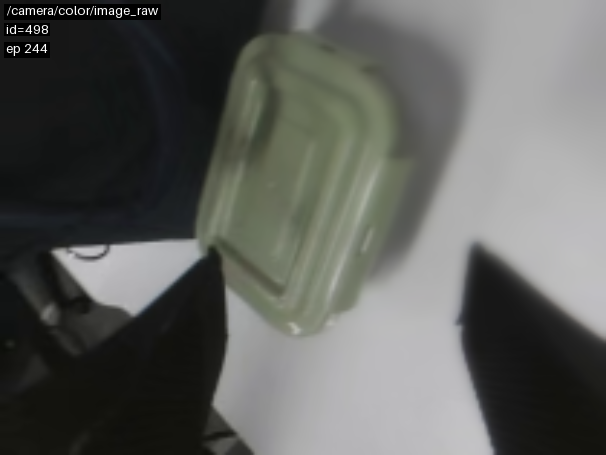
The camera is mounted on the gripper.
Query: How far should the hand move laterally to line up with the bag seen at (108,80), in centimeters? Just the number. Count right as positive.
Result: -10.4
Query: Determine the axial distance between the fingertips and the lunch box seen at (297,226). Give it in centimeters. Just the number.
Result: 12.3
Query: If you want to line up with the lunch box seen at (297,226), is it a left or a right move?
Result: left
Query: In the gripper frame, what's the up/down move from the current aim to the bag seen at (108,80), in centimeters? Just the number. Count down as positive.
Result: -1.3
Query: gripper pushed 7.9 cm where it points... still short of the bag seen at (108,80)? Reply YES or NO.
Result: YES.
